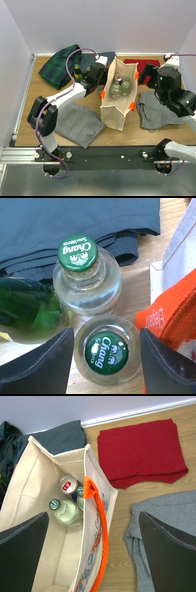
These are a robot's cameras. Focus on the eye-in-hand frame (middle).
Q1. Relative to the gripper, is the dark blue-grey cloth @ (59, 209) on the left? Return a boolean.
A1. true

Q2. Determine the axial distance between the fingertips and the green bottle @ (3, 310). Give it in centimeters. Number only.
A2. 1.9

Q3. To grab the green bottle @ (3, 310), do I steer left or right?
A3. left

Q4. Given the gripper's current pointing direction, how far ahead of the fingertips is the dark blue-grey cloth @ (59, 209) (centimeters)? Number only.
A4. 21.5

